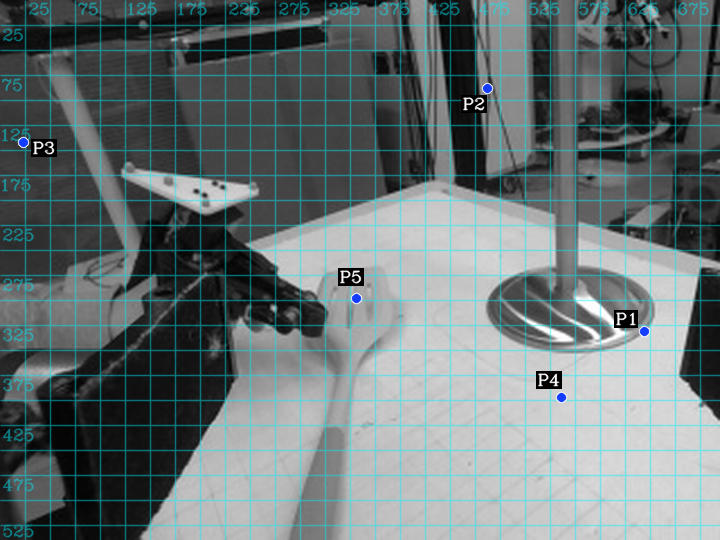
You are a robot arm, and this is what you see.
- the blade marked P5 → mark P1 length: 25.4 centimetres.
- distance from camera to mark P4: 34.2 centimetres.
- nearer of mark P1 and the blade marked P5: Mark P1.
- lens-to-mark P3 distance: 278.3 centimetres.
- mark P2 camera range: 225.6 centimetres.
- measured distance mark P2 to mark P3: 246.0 centimetres.
